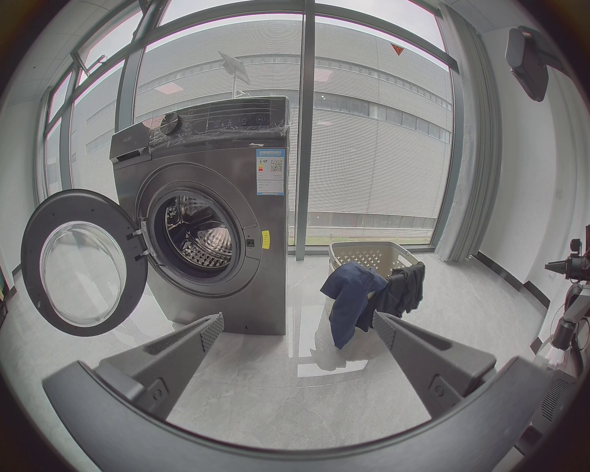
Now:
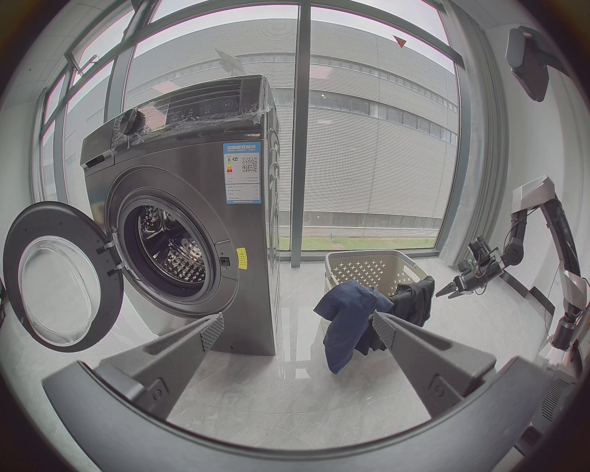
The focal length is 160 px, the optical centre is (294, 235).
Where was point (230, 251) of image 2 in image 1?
[256, 234]
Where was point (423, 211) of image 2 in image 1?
[421, 210]
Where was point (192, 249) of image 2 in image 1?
[206, 241]
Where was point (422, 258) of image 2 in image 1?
[418, 254]
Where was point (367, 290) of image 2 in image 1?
[365, 269]
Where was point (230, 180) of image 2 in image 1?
[261, 177]
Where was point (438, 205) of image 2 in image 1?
[436, 204]
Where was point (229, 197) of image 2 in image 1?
[259, 190]
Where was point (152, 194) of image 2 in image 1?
[189, 186]
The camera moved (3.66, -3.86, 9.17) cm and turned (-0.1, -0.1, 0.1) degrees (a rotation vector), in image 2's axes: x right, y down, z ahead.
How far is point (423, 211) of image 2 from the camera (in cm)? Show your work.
Same point in image 1: (421, 210)
Lens distortion: too large to triangulate
Estimated depth: about 117.4 cm
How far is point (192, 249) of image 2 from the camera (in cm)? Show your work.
Same point in image 1: (206, 241)
Lens distortion: too large to triangulate
Estimated depth: about 60.9 cm
